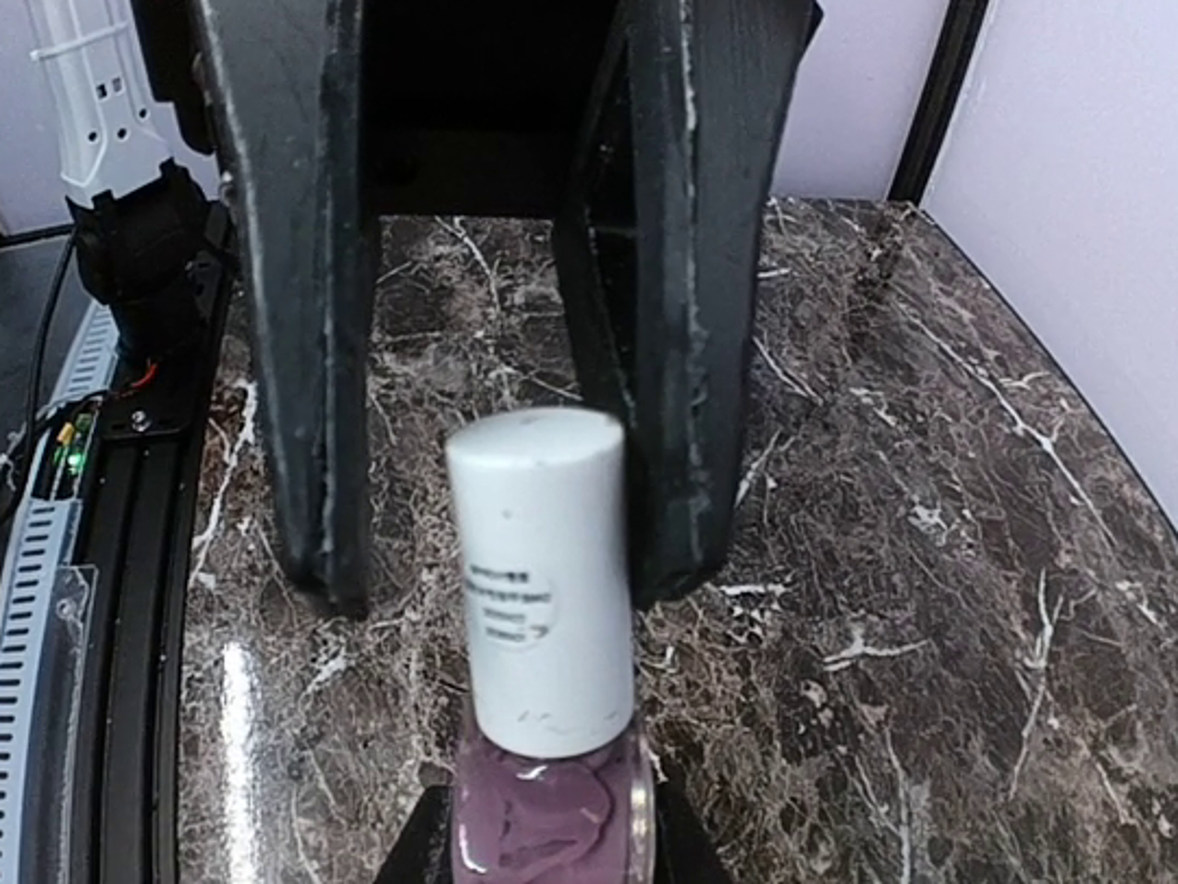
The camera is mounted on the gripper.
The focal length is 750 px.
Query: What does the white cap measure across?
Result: Best guess: 14 mm.
